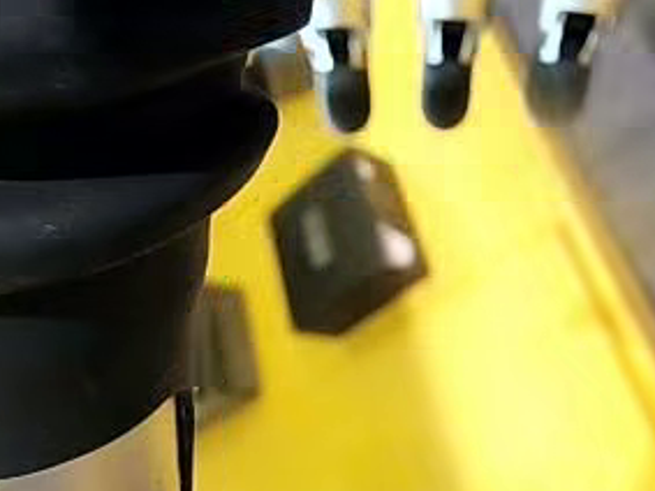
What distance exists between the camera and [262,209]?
0.60 metres

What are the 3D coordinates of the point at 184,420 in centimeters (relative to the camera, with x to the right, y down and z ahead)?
(-1.6, 2.0, 8.1)

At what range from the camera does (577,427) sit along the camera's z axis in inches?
15.69

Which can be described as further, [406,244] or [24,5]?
[406,244]

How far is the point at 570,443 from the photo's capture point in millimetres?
400

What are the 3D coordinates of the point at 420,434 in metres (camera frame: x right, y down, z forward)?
(0.063, 0.124, 0.468)

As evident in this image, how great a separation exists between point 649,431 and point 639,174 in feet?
0.94

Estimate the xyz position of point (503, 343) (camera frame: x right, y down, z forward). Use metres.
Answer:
(0.111, 0.062, 0.438)

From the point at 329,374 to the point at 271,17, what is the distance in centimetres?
47.6

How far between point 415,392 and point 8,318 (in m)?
0.44

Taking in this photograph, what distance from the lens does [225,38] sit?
0.196 feet

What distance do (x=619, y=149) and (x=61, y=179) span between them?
24.45 inches

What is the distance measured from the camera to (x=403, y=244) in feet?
1.58

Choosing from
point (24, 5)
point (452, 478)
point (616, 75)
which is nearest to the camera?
point (24, 5)

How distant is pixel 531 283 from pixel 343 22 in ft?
1.05

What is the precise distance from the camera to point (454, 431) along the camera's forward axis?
45.1cm

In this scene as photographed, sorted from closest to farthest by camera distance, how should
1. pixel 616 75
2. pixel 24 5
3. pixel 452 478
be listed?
pixel 24 5
pixel 452 478
pixel 616 75

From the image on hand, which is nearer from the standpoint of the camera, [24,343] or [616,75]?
[24,343]

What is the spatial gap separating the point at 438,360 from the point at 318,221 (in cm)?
12.5

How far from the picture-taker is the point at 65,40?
0.05 m

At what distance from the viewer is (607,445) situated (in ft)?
1.27

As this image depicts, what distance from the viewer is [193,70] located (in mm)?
60
